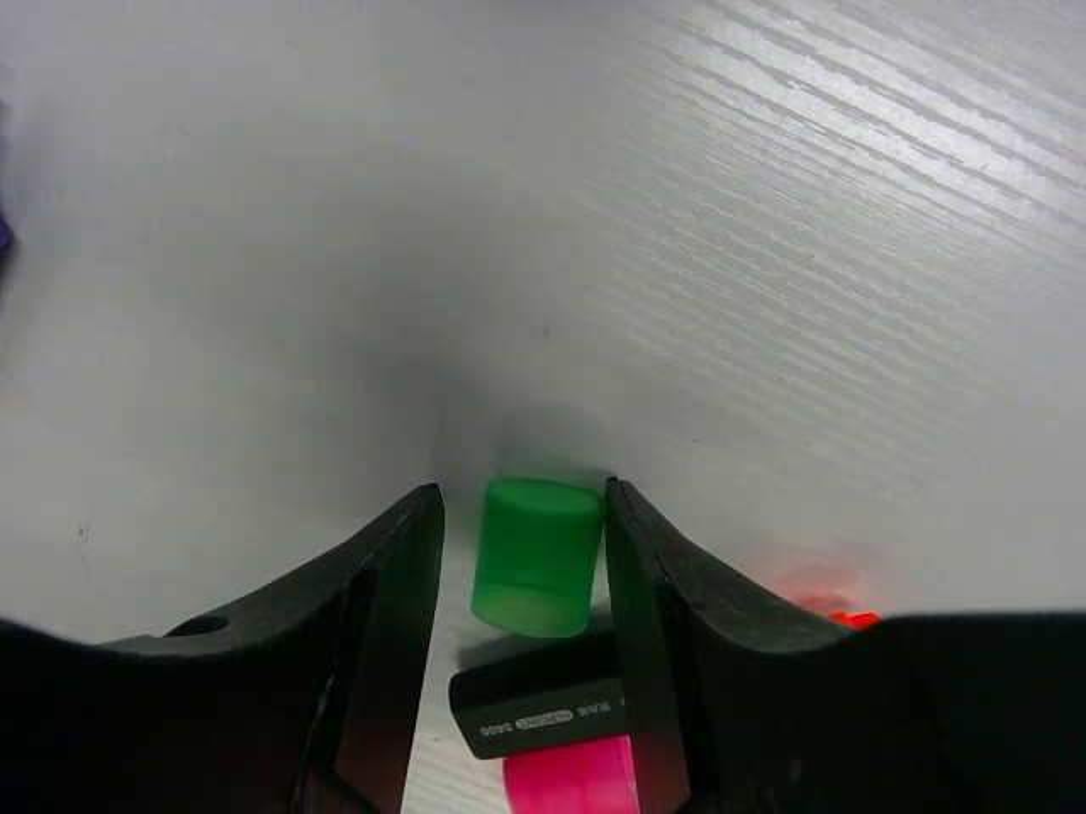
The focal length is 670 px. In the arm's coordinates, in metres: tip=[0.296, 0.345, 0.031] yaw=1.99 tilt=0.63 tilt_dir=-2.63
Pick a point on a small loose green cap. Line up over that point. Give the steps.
Small loose green cap: at (538, 553)
Where the gripper would land: (522, 498)
Offset right in the image ≈ 0.005 m
Offset up in the image ≈ -0.007 m
Image right, in the arm's axes = (cos(yaw), sin(yaw)) = (cos(1.99), sin(1.99)) = (-0.407, 0.913)
Image up, in the arm's axes = (-sin(yaw), cos(yaw)) = (-0.913, -0.407)
Move = offset right * image right + offset up * image up = 0.005 * (-0.407, 0.913) + (-0.007) * (-0.913, -0.407) = (0.004, 0.007) m
Target = tip + move = (0.296, 0.345) + (0.004, 0.007) = (0.300, 0.352) m
Distance to move = sqrt(0.004^2 + 0.007^2) = 0.008 m
Lined up before moving (within 0.02 m)? 0.008 < 0.02, so yes
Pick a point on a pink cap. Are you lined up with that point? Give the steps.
Pink cap: at (577, 779)
Where the gripper would land: (522, 498)
Offset right in the image ≈ 0.013 m
Offset up in the image ≈ -0.070 m
Image right, in the arm's axes = (cos(yaw), sin(yaw)) = (cos(1.99), sin(1.99)) = (-0.407, 0.913)
Image up, in the arm's axes = (-sin(yaw), cos(yaw)) = (-0.913, -0.407)
Move = offset right * image right + offset up * image up = 0.013 * (-0.407, 0.913) + (-0.070) * (-0.913, -0.407) = (0.059, 0.040) m
Target = tip + move = (0.296, 0.345) + (0.059, 0.040) = (0.355, 0.385) m
Distance to move = sqrt(0.059^2 + 0.040^2) = 0.071 m
Lined up (within 0.02 m)? 0.071 >= 0.02, so no
